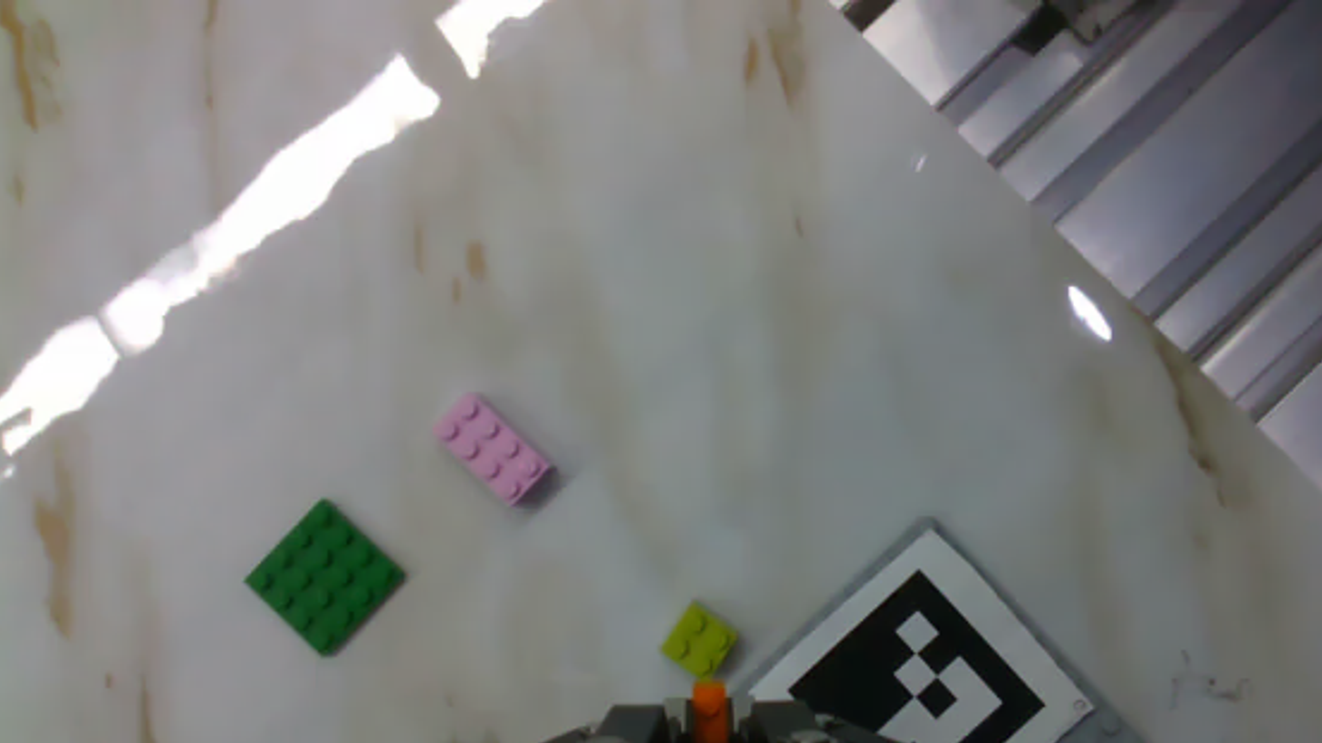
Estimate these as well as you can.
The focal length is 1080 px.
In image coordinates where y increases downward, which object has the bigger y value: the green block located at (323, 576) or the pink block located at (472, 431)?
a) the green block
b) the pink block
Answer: a)
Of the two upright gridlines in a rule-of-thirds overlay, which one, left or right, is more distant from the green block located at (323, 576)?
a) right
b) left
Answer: a)
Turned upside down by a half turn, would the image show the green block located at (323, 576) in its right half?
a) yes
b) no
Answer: a)
